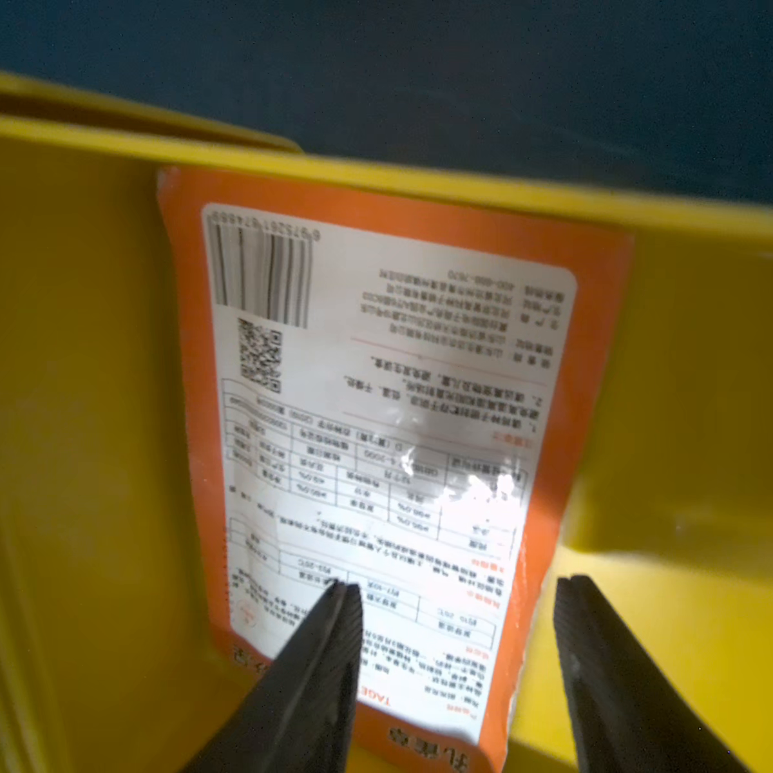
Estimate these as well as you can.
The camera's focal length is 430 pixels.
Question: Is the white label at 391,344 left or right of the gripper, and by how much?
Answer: left by 0.017 metres

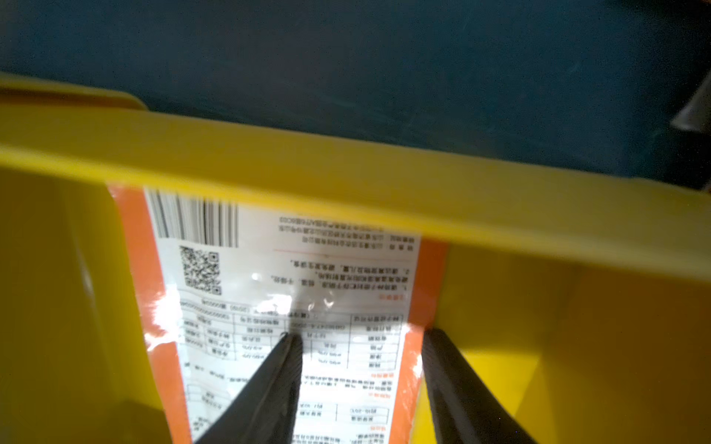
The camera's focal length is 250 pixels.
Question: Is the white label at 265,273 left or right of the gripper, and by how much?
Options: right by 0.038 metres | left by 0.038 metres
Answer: left by 0.038 metres

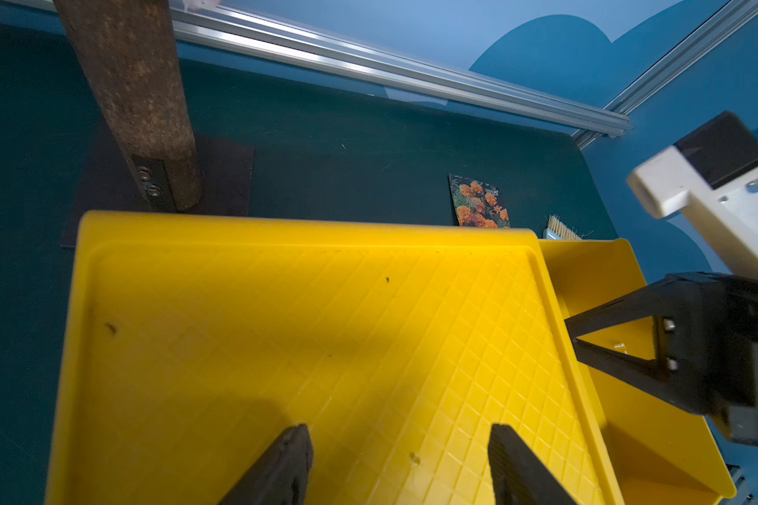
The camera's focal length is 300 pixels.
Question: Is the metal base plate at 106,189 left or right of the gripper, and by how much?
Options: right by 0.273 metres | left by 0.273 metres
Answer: left by 0.273 metres

